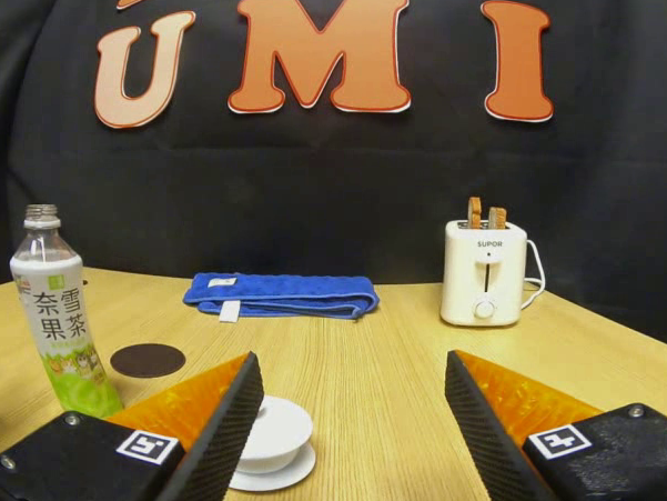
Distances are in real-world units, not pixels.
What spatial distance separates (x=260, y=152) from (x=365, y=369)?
52.6cm

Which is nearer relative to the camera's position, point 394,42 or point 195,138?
point 394,42

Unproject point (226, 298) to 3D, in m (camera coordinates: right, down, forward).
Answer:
(-0.186, 0.098, 0.601)

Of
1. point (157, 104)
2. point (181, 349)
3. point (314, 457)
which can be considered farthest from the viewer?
point (157, 104)

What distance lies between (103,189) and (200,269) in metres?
0.32

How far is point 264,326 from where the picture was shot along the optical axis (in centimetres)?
53.6

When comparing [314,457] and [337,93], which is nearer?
[314,457]

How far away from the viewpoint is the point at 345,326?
54.4 cm

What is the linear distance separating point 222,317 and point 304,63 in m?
0.58

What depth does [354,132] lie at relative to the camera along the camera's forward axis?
0.67m

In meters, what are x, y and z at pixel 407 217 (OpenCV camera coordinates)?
(0.151, -0.075, 0.708)

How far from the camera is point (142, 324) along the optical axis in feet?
1.61

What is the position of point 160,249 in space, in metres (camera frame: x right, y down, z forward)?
(-0.401, 0.008, 0.757)

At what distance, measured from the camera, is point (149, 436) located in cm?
7.6

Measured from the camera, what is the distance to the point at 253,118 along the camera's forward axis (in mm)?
682

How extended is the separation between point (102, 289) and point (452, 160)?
0.79m

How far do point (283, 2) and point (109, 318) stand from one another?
80.3 centimetres

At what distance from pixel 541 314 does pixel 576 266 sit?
267mm

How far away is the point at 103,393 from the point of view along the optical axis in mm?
227

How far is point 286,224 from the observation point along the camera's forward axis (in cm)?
73.7

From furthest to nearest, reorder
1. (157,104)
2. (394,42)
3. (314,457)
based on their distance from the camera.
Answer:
(157,104) → (394,42) → (314,457)

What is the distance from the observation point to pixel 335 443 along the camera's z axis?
258 mm

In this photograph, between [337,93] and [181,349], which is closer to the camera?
[181,349]
